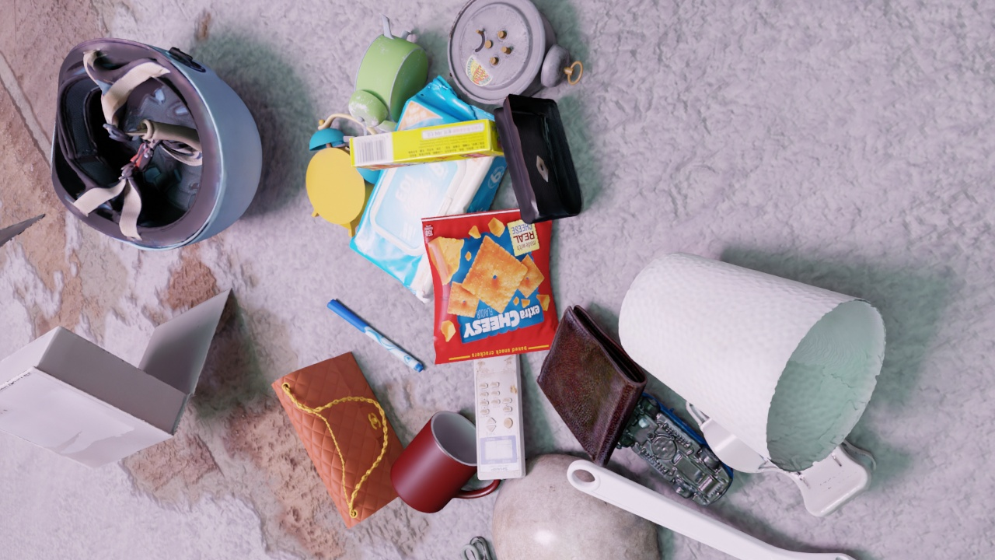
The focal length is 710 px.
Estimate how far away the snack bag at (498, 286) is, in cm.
69.8
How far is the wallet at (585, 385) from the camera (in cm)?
66.6
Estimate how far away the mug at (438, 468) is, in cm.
76.5
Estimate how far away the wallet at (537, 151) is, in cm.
65.8
